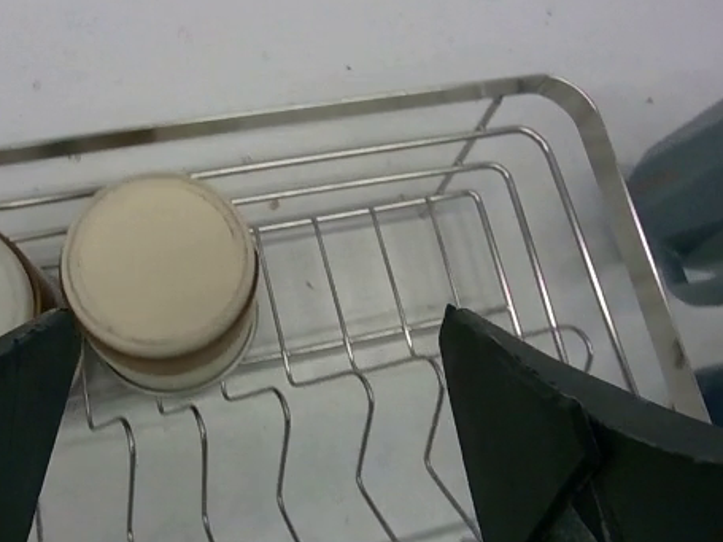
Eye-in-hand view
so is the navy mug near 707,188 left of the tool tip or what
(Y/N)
N
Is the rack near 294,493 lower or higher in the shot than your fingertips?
The rack near 294,493 is lower in the shot.
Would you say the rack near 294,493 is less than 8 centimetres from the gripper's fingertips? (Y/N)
N
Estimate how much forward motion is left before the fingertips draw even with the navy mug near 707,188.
The navy mug near 707,188: 4.8 inches.
